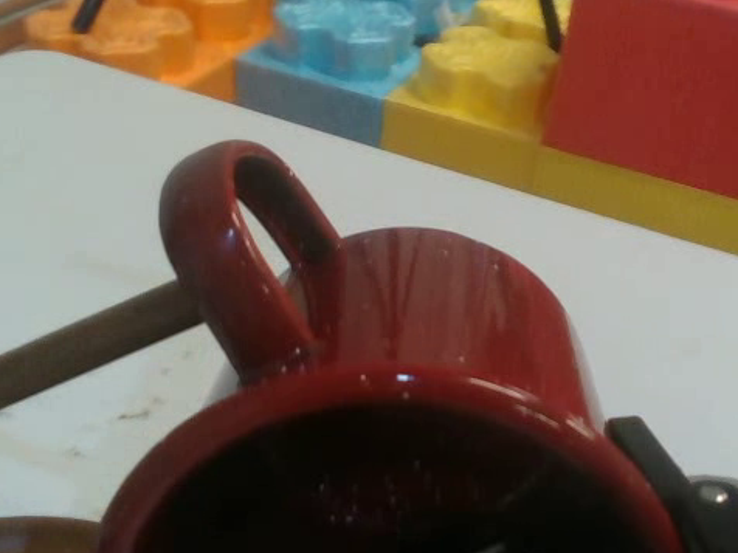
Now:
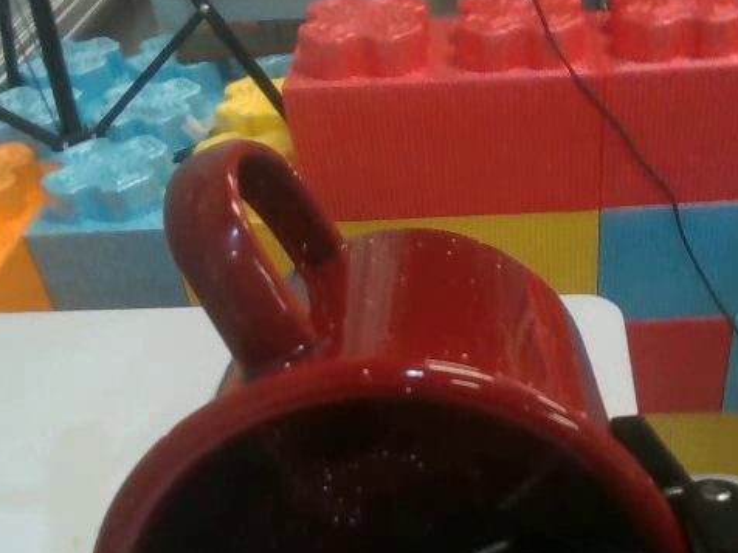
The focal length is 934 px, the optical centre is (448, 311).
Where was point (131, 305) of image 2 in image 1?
hidden
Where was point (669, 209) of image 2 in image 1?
out of view
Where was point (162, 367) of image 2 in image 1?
[354, 205]
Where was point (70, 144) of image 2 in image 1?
out of view
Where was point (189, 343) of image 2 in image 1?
[394, 191]
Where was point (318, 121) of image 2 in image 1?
[604, 24]
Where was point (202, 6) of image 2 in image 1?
out of view
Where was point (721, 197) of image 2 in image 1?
out of view
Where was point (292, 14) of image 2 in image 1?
out of view
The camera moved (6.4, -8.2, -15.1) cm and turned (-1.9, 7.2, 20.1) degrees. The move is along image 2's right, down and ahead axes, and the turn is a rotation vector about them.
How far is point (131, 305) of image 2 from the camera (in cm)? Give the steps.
In image 1: hidden, so can't triangulate
Depth ≈ 101.6 cm
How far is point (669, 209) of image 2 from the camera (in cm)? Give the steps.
In image 1: out of view, so can't triangulate
Depth ≈ 93.9 cm
